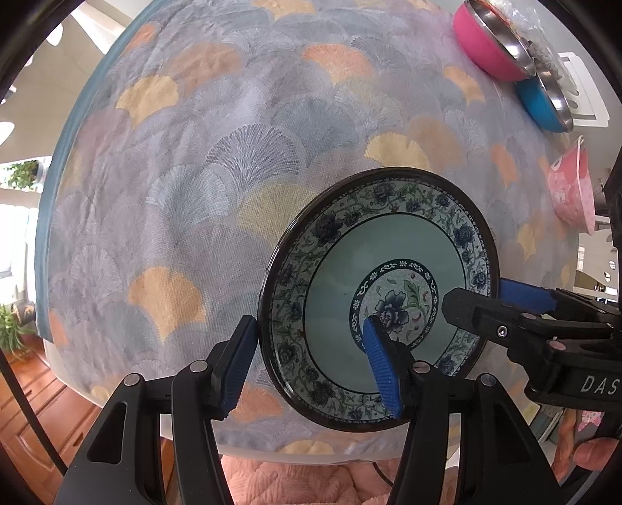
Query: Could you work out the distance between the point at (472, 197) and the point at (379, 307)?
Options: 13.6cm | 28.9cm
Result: 13.6cm
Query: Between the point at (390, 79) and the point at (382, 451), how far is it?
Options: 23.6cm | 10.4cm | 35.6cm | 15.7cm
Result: 35.6cm
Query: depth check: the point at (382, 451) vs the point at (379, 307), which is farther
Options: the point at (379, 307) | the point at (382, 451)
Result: the point at (382, 451)
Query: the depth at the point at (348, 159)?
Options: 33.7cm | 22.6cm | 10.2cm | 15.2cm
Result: 15.2cm
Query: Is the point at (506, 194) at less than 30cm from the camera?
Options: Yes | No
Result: Yes
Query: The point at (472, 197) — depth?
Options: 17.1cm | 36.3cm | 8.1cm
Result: 17.1cm
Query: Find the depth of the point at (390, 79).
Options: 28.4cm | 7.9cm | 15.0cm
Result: 15.0cm
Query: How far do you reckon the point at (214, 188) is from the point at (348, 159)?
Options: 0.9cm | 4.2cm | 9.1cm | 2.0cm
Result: 9.1cm
